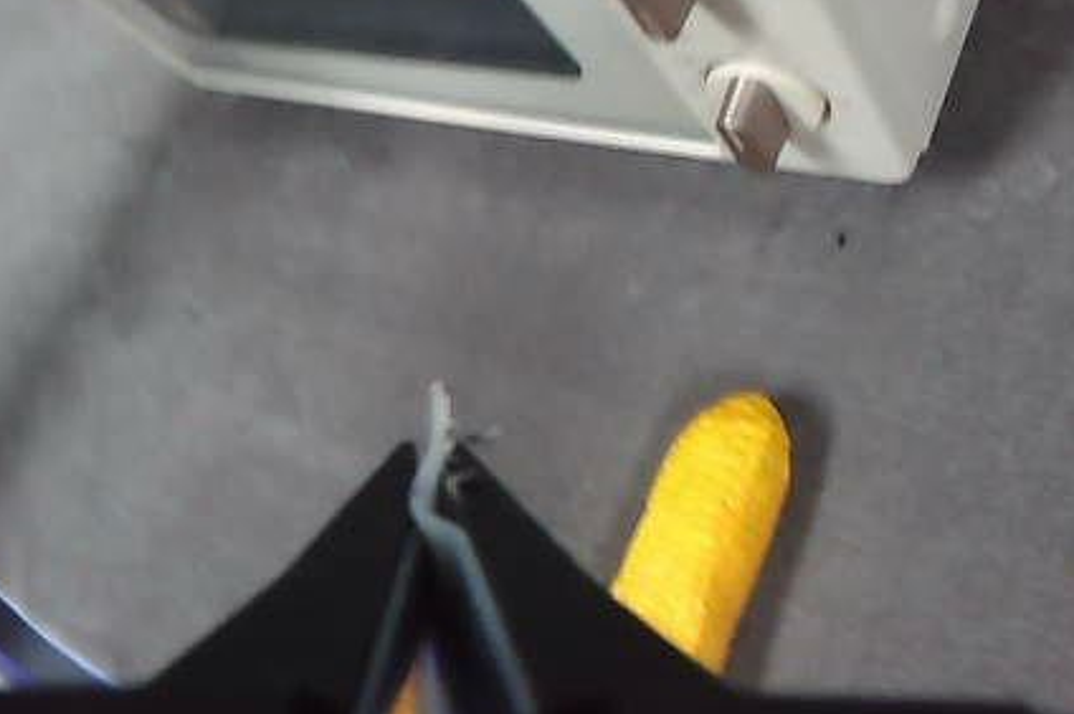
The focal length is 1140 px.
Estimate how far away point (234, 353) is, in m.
0.52
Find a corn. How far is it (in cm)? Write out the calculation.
Pixel: (705, 530)
Opposite edges: (647, 497), (772, 546)
Apparent size = sqrt((772 - 647)^2 + (546 - 497)^2) = 134 px
True size ≈ 3.9 cm
Depth = focal length * true size / apparent size = 1140 * 3.9 / 134 = 33.2 cm
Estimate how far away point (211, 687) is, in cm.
7.7
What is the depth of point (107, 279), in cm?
58.6
